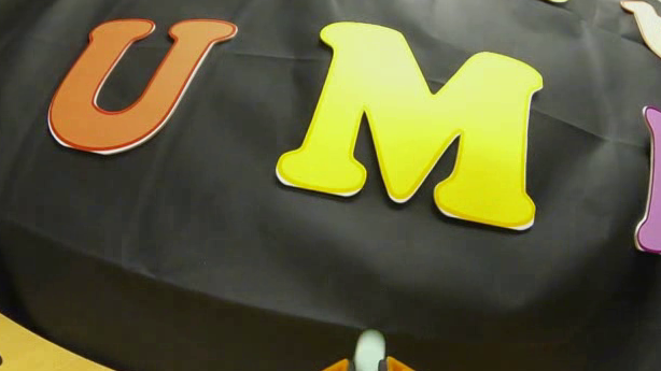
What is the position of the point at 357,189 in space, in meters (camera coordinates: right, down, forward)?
(0.031, 0.005, 0.394)

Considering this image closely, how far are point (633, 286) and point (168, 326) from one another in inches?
26.29

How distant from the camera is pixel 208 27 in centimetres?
46.9

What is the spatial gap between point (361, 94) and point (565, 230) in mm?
352

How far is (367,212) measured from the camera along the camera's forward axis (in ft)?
1.26

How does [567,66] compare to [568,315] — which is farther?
[567,66]

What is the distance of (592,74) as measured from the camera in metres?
0.48

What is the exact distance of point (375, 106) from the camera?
0.42 metres

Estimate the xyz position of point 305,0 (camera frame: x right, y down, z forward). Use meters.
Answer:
(-0.052, -0.345, 0.489)

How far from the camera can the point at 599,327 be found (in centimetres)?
35.1

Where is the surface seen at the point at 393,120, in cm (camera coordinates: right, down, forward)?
(7.7, -9.3, 41.9)

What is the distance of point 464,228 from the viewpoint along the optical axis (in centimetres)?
38.2

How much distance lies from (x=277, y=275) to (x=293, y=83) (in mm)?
275

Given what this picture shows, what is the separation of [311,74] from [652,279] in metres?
0.66

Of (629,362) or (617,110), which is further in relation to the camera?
(617,110)

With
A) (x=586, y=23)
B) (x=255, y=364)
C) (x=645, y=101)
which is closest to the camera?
(x=255, y=364)

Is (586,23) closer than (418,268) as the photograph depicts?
No

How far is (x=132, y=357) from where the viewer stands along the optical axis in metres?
0.32

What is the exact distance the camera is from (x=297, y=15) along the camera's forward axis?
47.9 cm

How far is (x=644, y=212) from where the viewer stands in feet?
1.28

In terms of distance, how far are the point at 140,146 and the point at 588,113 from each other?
2.237 ft

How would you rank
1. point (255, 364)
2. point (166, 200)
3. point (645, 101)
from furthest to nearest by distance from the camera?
point (645, 101)
point (166, 200)
point (255, 364)

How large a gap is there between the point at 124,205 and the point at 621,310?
2.384ft
